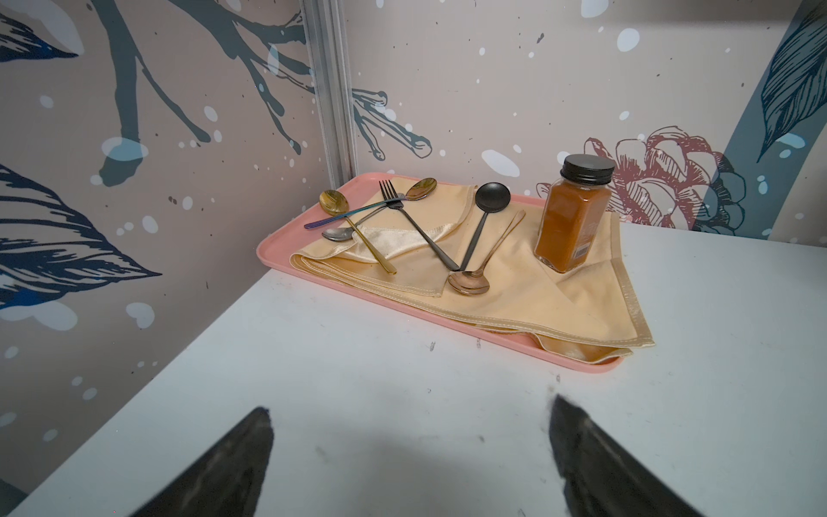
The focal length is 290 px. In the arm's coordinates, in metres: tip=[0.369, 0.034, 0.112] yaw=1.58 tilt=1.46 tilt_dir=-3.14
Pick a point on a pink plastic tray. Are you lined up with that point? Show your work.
Pink plastic tray: at (287, 233)
Going straight down, the gripper lands: below the picture
Gap right in the picture ≈ -0.160 m
Gap up in the picture ≈ 0.276 m
Picture right, in the arm's axes = (cos(yaw), sin(yaw)) = (cos(1.58), sin(1.58)) = (-0.009, 1.000)
Picture up, in the arm's axes = (-sin(yaw), cos(yaw)) = (-1.000, -0.009)
Move = gap right × picture right + gap up × picture up = -0.160 × (-0.009, 1.000) + 0.276 × (-1.000, -0.009) = (-0.275, -0.162) m
Goal = tip + move = (0.369, 0.034) + (-0.275, -0.162) = (0.094, -0.128) m
Distance to move = √((-0.275)² + (-0.162)²) = 0.319 m
Lined up (within 0.02 m)? 0.319 ≥ 0.02, so no
